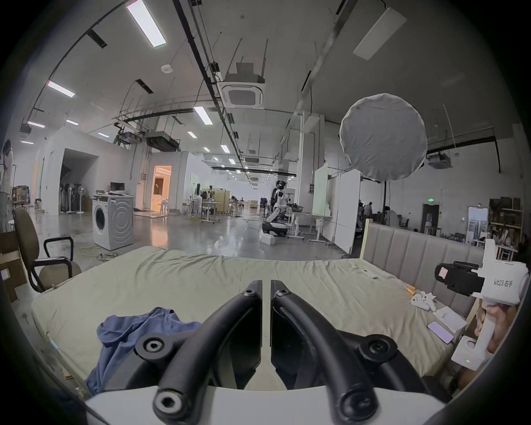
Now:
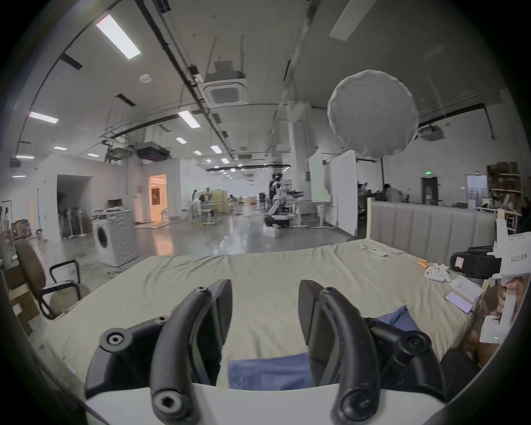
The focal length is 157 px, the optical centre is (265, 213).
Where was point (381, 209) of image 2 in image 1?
[377, 232]
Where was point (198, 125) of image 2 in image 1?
[211, 122]
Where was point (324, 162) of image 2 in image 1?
[330, 176]
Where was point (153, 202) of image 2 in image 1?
[155, 192]
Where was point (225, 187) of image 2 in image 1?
[228, 188]
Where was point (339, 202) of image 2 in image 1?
[338, 219]
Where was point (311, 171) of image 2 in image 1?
[315, 183]
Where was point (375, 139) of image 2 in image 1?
[382, 163]
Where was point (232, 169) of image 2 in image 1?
[238, 171]
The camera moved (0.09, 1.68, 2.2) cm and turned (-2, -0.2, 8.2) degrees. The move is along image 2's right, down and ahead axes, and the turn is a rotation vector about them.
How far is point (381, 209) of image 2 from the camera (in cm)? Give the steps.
Same point in image 1: (377, 232)
Lens distortion: too large to triangulate
Depth ≈ 108.8 cm
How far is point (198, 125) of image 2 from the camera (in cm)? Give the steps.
Same point in image 1: (211, 122)
Lens distortion: too large to triangulate
Depth ≈ 433.1 cm
